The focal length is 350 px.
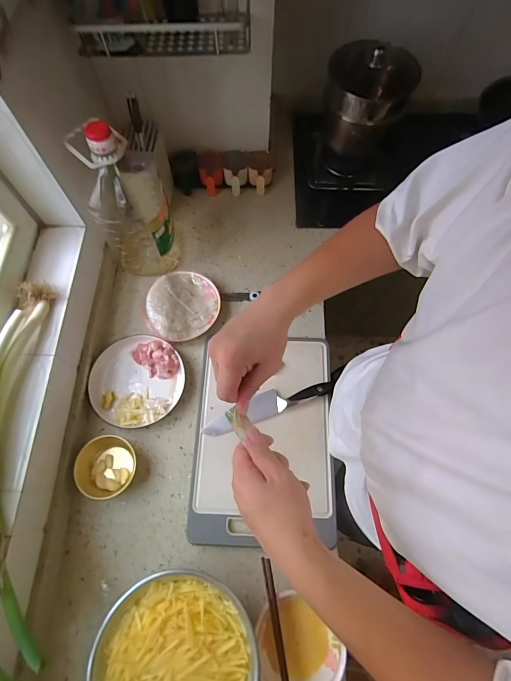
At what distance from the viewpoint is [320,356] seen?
78.9 centimetres

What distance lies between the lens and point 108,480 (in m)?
0.698

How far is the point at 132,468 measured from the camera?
0.707m

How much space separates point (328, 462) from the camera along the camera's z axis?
708 millimetres

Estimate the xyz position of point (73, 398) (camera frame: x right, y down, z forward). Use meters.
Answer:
(-0.370, 0.118, 0.704)

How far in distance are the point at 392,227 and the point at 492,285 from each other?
0.511 ft

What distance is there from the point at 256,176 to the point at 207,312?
399 millimetres

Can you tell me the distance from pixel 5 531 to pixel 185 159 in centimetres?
89.7

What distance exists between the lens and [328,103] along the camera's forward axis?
859mm

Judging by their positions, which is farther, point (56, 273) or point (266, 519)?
point (56, 273)

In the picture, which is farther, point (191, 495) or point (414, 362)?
point (191, 495)

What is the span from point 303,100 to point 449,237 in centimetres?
93.6

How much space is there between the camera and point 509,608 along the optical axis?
249 mm

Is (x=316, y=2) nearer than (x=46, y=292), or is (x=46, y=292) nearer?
(x=46, y=292)

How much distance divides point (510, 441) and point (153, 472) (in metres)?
0.642

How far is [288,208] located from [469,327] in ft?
2.473

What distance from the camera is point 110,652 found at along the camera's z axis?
1.777 ft

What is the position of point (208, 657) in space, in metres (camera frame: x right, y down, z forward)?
(-0.073, 0.491, 0.538)

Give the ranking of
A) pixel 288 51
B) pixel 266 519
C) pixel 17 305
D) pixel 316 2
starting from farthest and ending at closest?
1. pixel 288 51
2. pixel 316 2
3. pixel 17 305
4. pixel 266 519

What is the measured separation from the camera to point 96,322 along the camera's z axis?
0.786m

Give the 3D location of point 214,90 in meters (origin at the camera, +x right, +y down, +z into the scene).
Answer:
(-0.097, -0.587, 0.816)

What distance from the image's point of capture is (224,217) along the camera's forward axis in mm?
941

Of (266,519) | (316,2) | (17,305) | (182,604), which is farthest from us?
(316,2)
